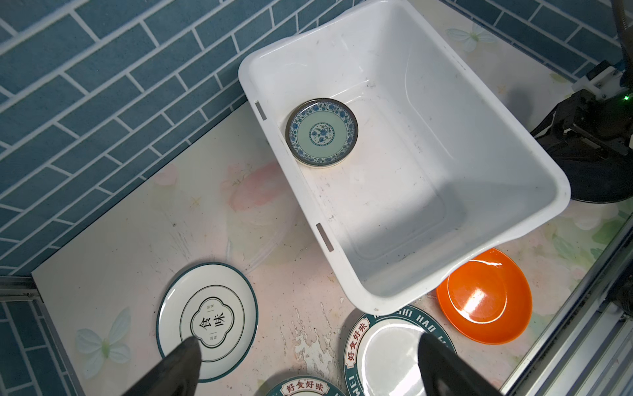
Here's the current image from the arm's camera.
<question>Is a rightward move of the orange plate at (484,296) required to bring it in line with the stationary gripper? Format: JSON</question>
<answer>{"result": false}</answer>
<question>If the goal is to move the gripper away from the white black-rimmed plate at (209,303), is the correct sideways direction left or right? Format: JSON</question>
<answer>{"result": "right"}</answer>
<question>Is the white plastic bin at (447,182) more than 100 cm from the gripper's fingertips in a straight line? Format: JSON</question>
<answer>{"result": false}</answer>
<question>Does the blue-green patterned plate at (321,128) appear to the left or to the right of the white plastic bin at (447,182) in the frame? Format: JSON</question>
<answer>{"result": "left"}</answer>
